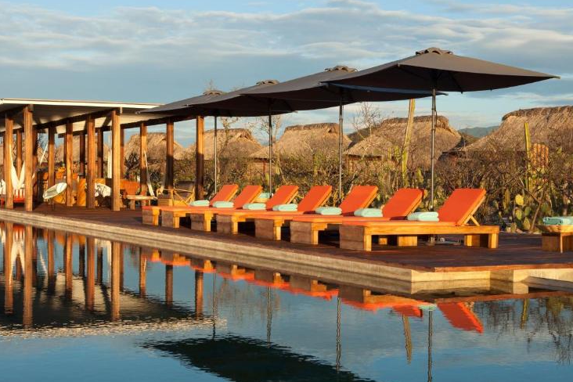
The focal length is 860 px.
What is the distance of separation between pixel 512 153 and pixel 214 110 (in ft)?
21.1

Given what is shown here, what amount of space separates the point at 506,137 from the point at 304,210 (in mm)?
22807

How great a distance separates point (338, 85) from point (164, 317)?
19.4ft

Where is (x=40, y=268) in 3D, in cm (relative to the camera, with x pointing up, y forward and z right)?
(-96, 1073, -307)

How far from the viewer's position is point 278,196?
14616 mm

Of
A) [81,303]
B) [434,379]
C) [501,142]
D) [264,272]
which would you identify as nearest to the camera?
[434,379]

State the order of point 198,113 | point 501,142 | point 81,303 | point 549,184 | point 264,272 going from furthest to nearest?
point 501,142 → point 198,113 → point 549,184 → point 264,272 → point 81,303

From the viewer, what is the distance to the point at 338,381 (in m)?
4.91

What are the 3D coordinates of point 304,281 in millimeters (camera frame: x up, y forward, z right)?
(-971, 9193, 198)

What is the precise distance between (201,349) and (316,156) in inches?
649

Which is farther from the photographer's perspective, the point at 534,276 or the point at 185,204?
the point at 185,204

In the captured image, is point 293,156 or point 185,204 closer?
point 185,204

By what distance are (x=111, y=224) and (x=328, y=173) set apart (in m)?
7.46

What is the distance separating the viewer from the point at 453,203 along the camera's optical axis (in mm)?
10987

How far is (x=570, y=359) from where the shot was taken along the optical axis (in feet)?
17.9

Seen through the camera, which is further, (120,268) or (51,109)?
(51,109)

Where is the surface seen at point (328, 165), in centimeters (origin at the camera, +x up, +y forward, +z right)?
(67, 2266, 111)

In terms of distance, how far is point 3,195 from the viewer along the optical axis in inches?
1036

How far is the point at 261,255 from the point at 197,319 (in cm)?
432

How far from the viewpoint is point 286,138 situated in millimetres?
42343

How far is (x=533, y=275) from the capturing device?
28.6 feet

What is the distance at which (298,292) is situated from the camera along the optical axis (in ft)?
27.4

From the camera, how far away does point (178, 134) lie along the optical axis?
42.6 m
